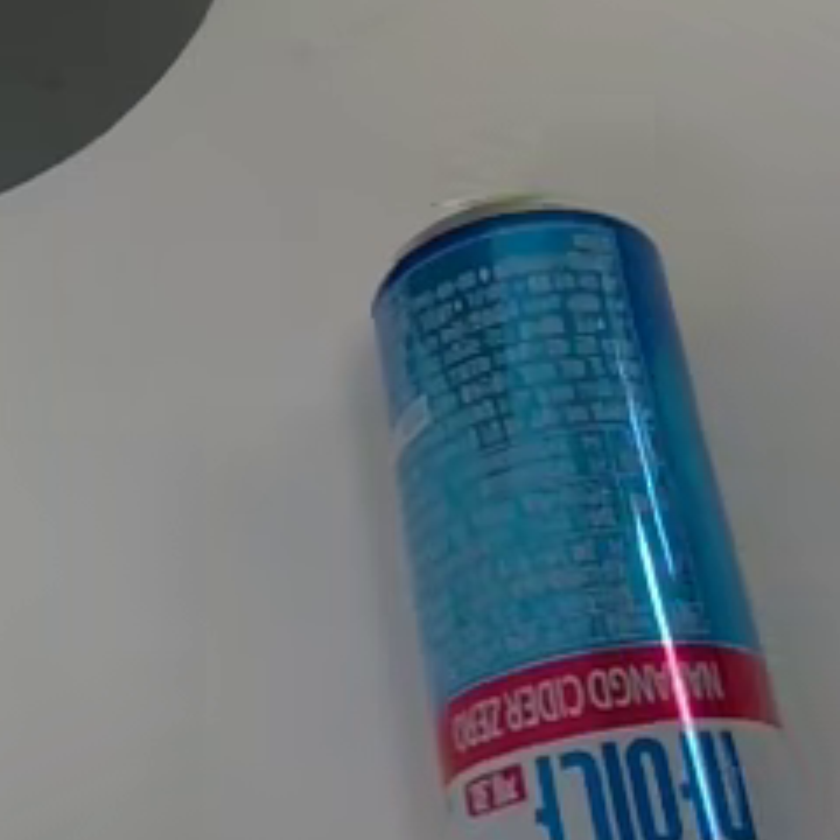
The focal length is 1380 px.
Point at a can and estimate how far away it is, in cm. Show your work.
Pixel: (579, 642)
Opposite edges: (417, 669), (753, 625)
Size in pixels = √((753 - 417)² + (669 - 625)²) = 339 px
Actual size ≈ 5.2 cm
Distance from the camera = focal length × actual size / size in pixels = 1380 × 5.2 / 339 = 21.2 cm
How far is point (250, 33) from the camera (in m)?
0.326
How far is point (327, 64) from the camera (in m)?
0.317
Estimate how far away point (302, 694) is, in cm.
25.2
